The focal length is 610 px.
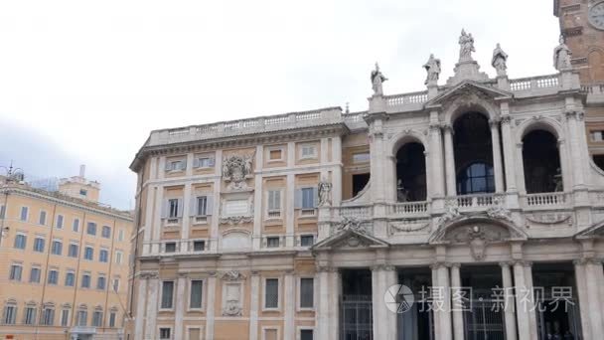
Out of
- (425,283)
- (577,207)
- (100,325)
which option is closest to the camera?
(577,207)

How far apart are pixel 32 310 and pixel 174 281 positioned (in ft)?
75.7

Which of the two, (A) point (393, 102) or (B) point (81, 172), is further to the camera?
(B) point (81, 172)

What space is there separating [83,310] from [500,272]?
1684 inches

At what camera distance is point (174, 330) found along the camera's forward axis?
37.3 meters

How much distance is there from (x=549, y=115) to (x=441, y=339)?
1293 centimetres

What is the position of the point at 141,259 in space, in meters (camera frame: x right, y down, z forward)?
(-10.49, 5.88, 39.56)

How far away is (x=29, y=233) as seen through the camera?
179 ft

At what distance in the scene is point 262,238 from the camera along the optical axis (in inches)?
1464

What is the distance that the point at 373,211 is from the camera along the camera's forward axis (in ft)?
109

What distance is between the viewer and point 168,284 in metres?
38.7

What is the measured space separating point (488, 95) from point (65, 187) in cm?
5184

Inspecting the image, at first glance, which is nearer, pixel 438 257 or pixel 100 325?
pixel 438 257

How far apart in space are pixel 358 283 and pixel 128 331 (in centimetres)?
1638

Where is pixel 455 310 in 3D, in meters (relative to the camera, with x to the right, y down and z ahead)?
(7.63, 6.99, 30.08)

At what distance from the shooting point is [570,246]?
96.3 feet

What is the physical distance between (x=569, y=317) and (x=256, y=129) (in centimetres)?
2128

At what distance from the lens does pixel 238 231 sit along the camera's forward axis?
37.9 m

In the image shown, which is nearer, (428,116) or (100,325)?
(428,116)

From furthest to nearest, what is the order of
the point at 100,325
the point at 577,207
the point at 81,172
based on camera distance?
the point at 81,172, the point at 100,325, the point at 577,207

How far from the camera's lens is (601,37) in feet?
128

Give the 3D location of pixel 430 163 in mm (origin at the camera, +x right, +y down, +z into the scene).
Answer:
(7049, -354, 33156)

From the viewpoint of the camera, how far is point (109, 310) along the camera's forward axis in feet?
207
